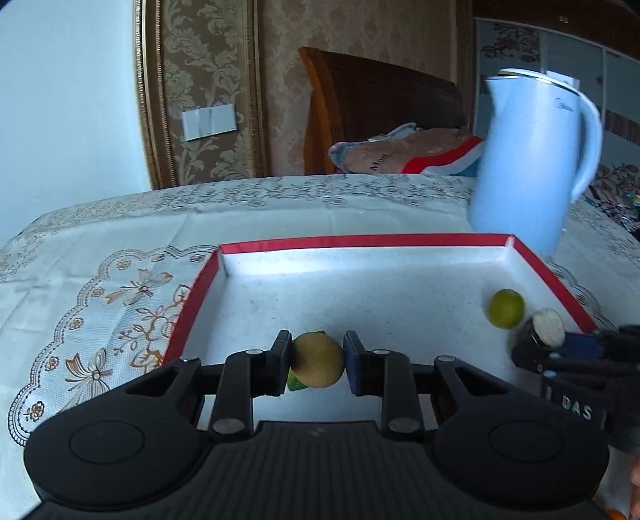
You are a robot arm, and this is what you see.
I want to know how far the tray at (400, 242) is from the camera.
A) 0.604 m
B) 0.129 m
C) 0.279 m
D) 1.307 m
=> C
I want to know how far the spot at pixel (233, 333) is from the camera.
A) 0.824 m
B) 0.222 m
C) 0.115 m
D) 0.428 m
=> B
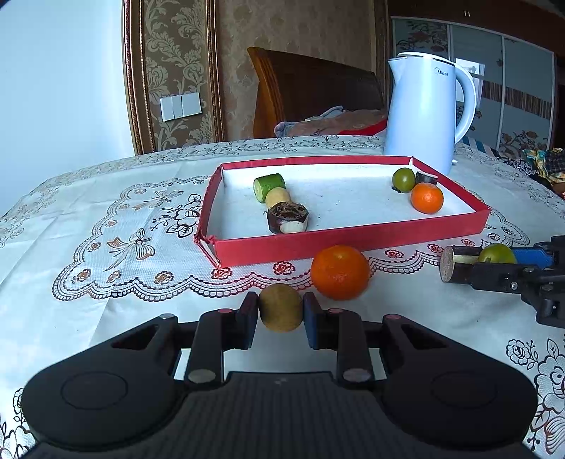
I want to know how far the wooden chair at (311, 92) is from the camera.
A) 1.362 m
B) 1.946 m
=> A
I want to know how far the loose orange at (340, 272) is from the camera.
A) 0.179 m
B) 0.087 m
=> A
